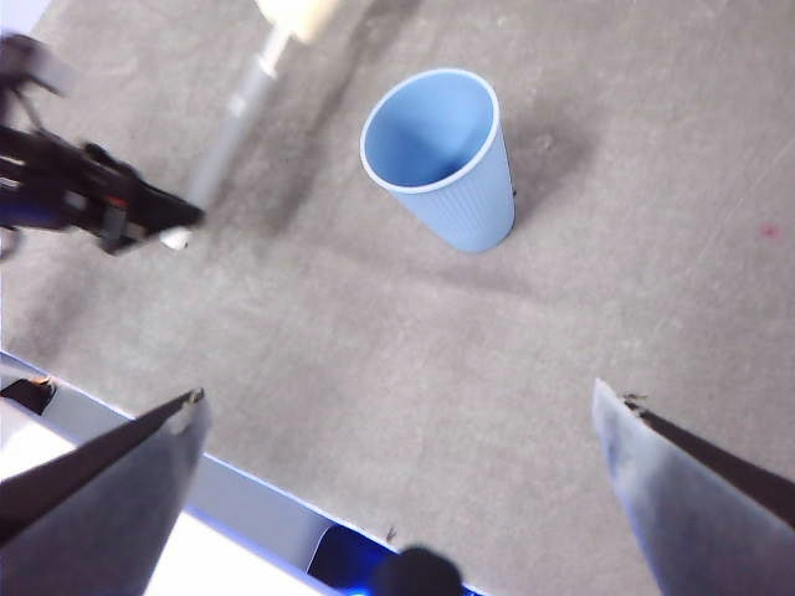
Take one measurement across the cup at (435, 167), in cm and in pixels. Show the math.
Actual span ~ 10.6 cm
Edge pixels: (419, 73), (448, 242)
Span in pixels = sqrt((448 - 419)**2 + (242 - 73)**2) = 171 px
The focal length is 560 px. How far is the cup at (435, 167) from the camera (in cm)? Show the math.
Distance = focal length * actual span / span in pixels = 560 * 10.6 / 171 = 34.7 cm
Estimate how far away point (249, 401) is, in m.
0.423
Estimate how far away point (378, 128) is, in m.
0.336
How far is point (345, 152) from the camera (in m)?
0.476
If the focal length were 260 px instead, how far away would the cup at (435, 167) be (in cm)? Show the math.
Distance = focal length * actual span / span in pixels = 260 * 10.6 / 171 = 16.1 cm
